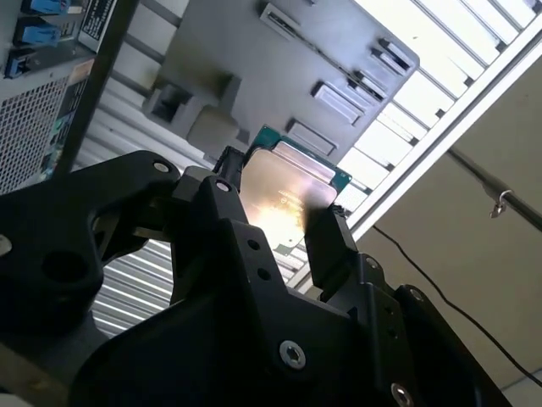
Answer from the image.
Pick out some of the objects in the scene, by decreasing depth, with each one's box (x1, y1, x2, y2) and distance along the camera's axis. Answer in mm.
- black metal rod: [447, 148, 542, 232]; 538 mm
- black metal rod: [53, 0, 140, 177]; 299 mm

